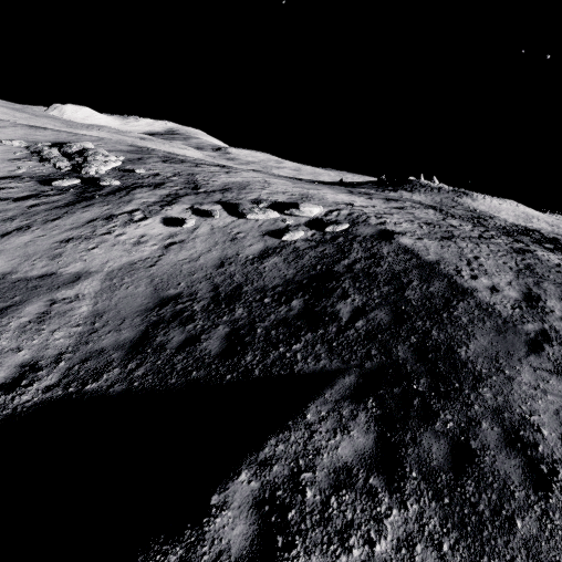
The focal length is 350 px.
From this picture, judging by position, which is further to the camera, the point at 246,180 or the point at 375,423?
the point at 246,180

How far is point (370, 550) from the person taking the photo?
181 inches

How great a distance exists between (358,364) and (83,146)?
2170cm

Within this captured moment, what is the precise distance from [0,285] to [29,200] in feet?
20.4

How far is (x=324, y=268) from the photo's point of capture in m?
11.5

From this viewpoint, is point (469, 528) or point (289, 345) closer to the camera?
point (469, 528)

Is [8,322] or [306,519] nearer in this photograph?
[306,519]

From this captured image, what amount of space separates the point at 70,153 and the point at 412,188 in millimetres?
67745

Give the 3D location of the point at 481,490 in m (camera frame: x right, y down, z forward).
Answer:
(2.96, 3.07, 5.32)

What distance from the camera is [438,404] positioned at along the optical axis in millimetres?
6679

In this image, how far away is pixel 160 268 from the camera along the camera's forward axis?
11454 mm

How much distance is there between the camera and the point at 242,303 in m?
9.77

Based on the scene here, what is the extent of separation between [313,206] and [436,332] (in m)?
8.85

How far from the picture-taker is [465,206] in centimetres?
6263

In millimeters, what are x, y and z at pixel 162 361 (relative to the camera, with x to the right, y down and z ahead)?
(-2583, 1728, 7906)

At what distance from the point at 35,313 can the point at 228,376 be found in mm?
5415

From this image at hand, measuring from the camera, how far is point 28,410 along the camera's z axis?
6769mm

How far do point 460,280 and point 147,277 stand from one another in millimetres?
9518

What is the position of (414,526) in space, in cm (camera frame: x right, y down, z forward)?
(180, 327, 490)

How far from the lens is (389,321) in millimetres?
8968

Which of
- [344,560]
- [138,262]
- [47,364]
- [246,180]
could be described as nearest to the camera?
[344,560]

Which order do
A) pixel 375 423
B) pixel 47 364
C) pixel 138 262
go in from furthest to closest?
pixel 138 262
pixel 47 364
pixel 375 423

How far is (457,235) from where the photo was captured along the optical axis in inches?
642
